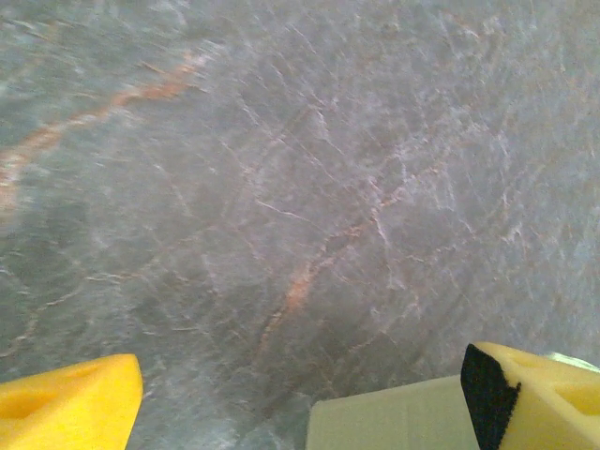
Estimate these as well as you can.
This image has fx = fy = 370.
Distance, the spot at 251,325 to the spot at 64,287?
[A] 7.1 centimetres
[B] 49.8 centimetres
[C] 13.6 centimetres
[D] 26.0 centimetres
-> A
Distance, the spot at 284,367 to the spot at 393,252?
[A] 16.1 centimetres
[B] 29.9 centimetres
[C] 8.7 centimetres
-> C
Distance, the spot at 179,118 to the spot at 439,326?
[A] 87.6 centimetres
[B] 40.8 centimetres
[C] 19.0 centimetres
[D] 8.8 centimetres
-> C
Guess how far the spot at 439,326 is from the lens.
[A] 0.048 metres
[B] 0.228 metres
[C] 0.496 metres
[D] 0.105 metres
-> B
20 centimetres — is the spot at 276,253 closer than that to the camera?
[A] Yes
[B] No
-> A
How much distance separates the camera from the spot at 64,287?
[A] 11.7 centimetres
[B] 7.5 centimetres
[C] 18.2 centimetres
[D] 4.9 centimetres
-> A
